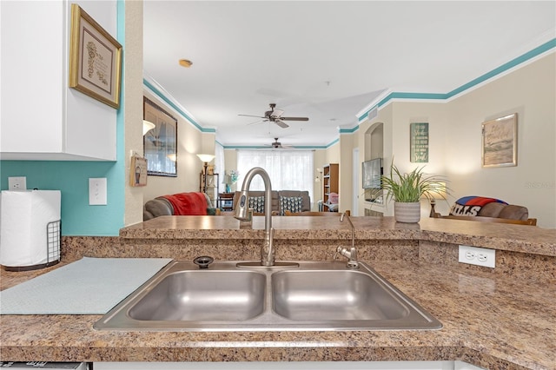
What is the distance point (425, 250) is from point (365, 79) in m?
3.38

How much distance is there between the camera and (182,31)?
2729mm

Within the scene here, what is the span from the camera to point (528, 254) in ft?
3.09

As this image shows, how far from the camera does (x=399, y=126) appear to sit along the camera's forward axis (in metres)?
4.38

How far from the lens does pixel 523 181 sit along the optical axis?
9.94 ft

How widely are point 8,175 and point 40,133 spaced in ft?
1.69

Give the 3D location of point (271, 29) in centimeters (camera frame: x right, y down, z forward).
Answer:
(-6, -149, 268)

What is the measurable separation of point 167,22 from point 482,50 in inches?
131

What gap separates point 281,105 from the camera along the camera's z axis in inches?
202

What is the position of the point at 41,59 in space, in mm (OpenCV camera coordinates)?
(-722, -383, 857)

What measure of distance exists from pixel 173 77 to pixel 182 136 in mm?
1631

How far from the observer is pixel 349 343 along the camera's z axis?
580 millimetres

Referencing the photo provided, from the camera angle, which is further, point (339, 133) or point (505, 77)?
point (339, 133)

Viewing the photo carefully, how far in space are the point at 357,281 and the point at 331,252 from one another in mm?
170

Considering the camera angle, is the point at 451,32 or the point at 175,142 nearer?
the point at 451,32

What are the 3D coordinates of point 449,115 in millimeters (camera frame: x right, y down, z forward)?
(2680, -1092, 4391)

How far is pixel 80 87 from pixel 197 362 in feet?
2.97

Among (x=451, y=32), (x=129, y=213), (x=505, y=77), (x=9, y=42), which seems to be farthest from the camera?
(x=505, y=77)

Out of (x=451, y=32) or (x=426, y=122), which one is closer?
(x=451, y=32)

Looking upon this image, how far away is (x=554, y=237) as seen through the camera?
3.28 ft

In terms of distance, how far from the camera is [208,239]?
1157 millimetres

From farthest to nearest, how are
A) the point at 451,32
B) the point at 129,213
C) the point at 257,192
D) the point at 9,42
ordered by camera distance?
the point at 257,192 > the point at 451,32 > the point at 129,213 > the point at 9,42

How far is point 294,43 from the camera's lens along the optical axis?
2.96 m
